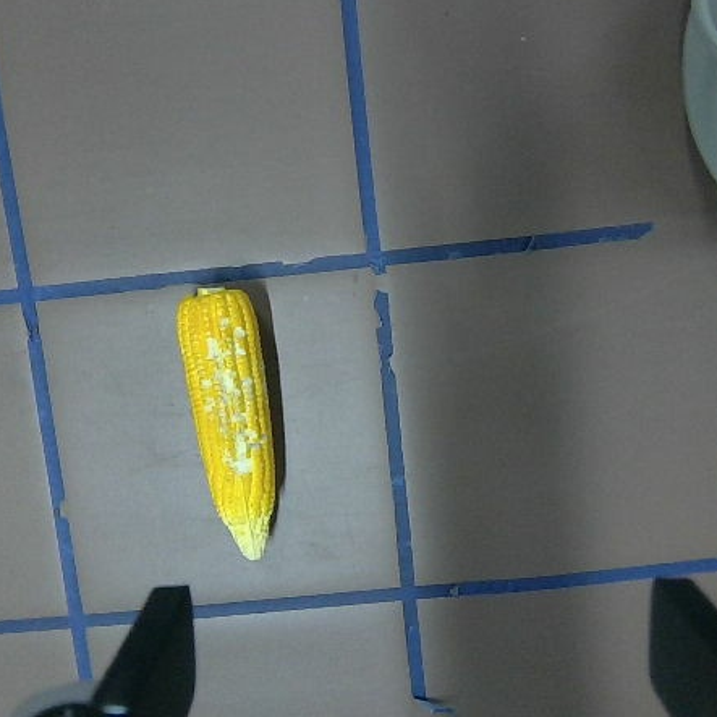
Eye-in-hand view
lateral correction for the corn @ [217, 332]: Left 10.1cm.
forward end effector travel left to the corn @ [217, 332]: 30.6cm.
